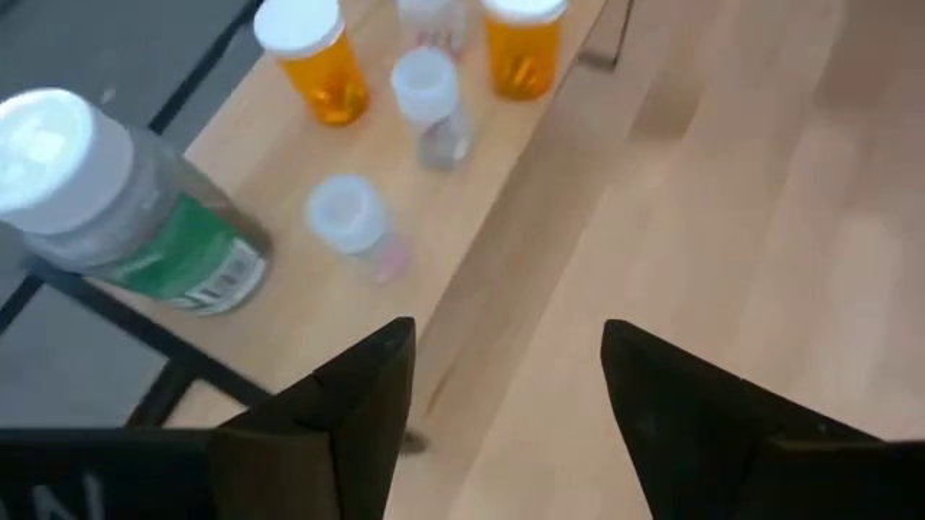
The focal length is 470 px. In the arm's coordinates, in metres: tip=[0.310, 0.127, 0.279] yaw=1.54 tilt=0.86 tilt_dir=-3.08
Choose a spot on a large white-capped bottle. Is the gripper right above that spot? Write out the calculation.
Large white-capped bottle: at (122, 217)
Spot straight below the gripper: (521, 469)
Error right in the picture ≈ -0.139 m
Error up in the picture ≈ 0.061 m
Picture right, in the arm's axes = (cos(yaw), sin(yaw)) = (cos(1.54), sin(1.54)) = (0.031, 1.000)
Picture up, in the arm's axes = (-sin(yaw), cos(yaw)) = (-1.000, 0.031)
Move = error right × picture right + error up × picture up = -0.139 × (0.031, 1.000) + 0.061 × (-1.000, 0.031) = (-0.065, -0.137) m
Goal = tip + move = (0.310, 0.127) + (-0.065, -0.137) = (0.245, -0.010) m
Length of the move = √((-0.065)² + (-0.137)²) = 0.152 m
Lined up (within 0.02 m)? 0.152 ≥ 0.02, so no
